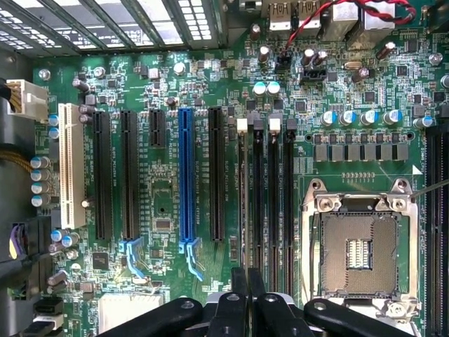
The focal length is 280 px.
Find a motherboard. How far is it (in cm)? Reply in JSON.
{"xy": [200, 164], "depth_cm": 19.5}
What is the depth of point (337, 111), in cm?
18.7
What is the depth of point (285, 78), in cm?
18.9
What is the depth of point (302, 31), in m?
0.177
